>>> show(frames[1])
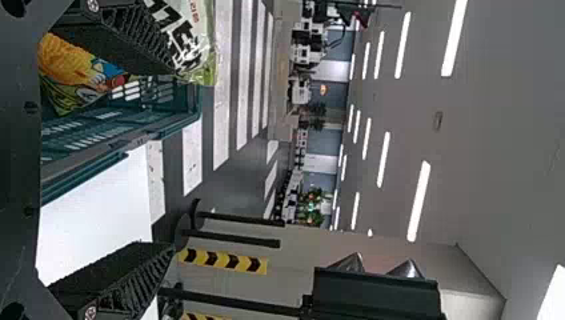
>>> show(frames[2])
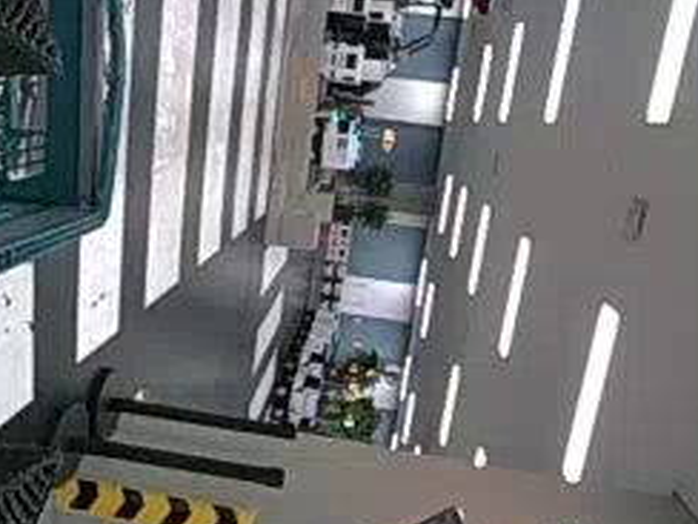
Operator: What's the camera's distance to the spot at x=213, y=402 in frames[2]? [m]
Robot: 5.17 m
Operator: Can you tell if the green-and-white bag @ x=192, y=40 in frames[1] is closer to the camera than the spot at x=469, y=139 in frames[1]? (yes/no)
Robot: yes
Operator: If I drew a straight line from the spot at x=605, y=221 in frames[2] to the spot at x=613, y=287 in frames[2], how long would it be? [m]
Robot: 0.55 m
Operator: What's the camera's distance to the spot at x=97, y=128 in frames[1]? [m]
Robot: 0.33 m
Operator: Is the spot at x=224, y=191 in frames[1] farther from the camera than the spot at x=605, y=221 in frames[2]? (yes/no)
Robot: no
